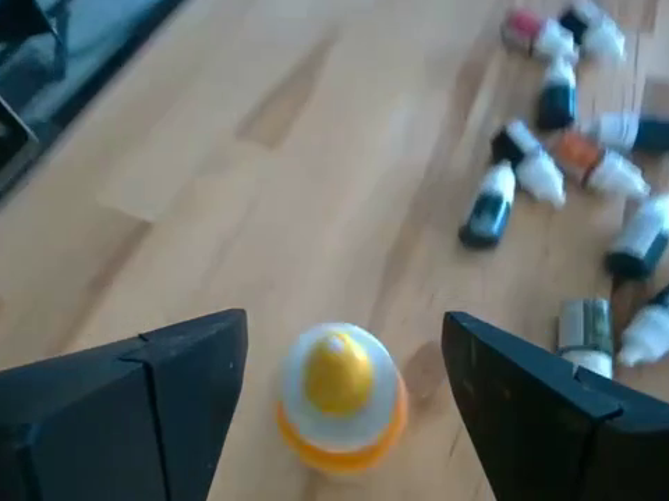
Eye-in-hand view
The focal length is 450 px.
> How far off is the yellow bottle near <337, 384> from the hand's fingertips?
It measures 0.015 m.
